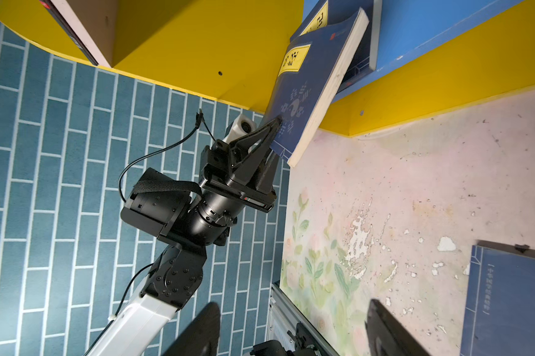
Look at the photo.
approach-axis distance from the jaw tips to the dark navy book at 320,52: 0.18m
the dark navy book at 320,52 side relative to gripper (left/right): Right
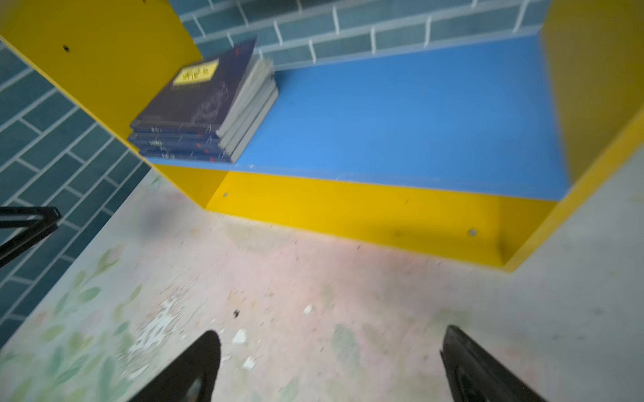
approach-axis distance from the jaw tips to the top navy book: 0.26m
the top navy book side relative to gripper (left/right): Left
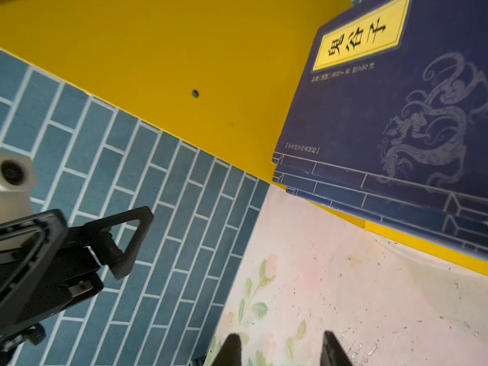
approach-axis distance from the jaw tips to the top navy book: 0.09m
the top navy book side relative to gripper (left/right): Right
